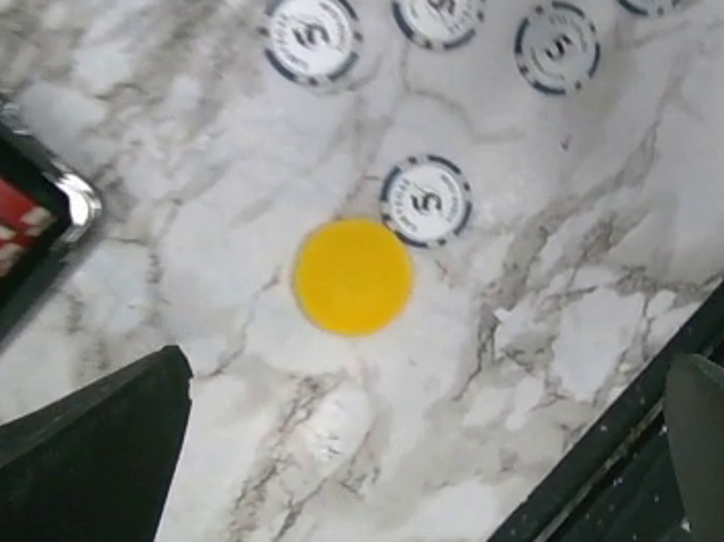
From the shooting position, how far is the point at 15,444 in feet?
0.340

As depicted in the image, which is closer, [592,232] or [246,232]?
[246,232]

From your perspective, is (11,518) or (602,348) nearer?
(11,518)

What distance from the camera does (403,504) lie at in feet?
1.194

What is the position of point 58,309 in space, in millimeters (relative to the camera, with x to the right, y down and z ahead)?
(-118, 15, 330)

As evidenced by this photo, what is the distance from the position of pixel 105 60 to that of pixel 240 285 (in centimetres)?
10.1

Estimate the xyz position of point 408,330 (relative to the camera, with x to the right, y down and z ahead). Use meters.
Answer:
(0.021, 0.026, 0.354)

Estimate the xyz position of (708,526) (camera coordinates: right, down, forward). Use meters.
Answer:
(0.054, 0.040, 0.119)

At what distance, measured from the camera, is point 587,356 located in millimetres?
370

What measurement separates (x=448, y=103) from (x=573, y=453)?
17.5cm

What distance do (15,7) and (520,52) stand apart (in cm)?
20.0

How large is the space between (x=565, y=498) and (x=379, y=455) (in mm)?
96

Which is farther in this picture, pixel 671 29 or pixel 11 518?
pixel 671 29

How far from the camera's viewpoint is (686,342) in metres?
0.379

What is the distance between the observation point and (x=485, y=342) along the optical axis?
0.361 meters

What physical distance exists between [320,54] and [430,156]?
0.204 feet

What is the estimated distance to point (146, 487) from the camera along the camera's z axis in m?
0.136

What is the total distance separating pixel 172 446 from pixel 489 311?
0.752ft

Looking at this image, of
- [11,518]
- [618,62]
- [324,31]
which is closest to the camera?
[11,518]

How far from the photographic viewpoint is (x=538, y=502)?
0.376 metres

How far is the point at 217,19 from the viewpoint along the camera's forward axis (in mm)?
326

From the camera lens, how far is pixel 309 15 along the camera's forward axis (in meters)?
0.329

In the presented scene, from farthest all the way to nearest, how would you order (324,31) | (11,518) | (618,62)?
(618,62) → (324,31) → (11,518)
